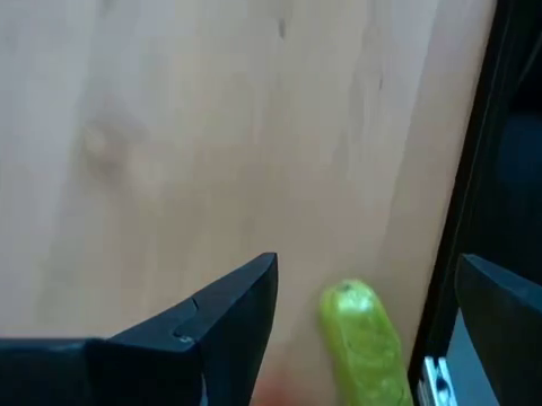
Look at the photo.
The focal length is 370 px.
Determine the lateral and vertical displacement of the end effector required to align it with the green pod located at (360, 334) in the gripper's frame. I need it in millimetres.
Right by 12 mm and down by 92 mm.
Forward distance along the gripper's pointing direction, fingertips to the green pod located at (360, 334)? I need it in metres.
0.08 m.
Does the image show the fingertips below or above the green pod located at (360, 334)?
Above.
